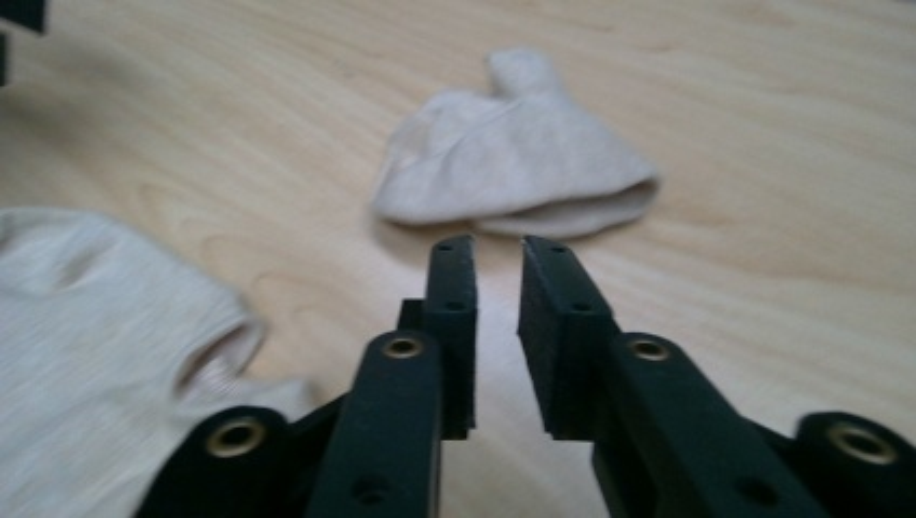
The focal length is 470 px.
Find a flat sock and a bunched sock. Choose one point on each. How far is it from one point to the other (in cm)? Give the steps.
Flat sock: at (98, 344), depth ≈ 15.2 cm
Bunched sock: at (513, 152), depth ≈ 16.7 cm
Gap in the image plane ≈ 15.2 cm
Depth gap = 16.7 - 15.2 = 1.5 cm
Total distance = sqrt(gap in the image plane^2 + depth gap^2) = sqrt(15.2^2 + 1.5^2) = 15.3 cm
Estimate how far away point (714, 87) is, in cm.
22.6
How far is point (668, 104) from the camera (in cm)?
22.0
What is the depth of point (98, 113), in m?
0.222
